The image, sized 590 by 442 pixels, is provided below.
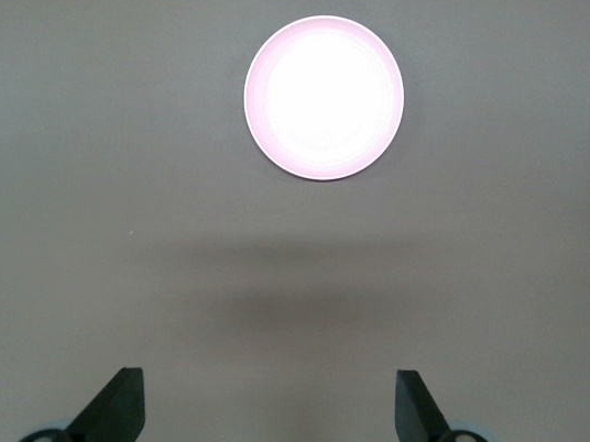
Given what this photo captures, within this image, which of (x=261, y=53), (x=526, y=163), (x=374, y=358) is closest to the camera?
(x=261, y=53)

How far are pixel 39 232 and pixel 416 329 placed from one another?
0.542 metres

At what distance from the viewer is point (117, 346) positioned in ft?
2.014

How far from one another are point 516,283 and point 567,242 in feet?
0.283

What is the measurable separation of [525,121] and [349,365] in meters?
0.407

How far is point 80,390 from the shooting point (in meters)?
0.628

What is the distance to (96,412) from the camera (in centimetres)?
11.9

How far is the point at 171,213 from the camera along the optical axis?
0.578 metres

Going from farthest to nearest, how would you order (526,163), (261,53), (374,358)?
(374,358)
(526,163)
(261,53)

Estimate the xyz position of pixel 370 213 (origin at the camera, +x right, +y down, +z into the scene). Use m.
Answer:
(0.101, -0.010, 0.571)

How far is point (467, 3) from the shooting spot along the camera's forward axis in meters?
0.522

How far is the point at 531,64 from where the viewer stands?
53.3 centimetres

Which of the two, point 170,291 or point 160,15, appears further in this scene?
point 170,291

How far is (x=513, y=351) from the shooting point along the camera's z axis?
601 millimetres

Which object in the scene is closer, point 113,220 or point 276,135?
point 276,135

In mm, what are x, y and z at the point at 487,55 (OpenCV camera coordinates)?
(243, -210, 533)

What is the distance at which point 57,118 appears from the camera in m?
0.559

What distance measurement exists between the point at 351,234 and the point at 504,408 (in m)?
0.345

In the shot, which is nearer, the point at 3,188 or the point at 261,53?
the point at 261,53

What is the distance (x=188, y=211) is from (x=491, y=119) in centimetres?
41.6

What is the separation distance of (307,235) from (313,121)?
0.151 m

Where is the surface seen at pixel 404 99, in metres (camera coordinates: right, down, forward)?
(0.140, -0.156, 0.544)

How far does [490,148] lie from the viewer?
21.77 inches
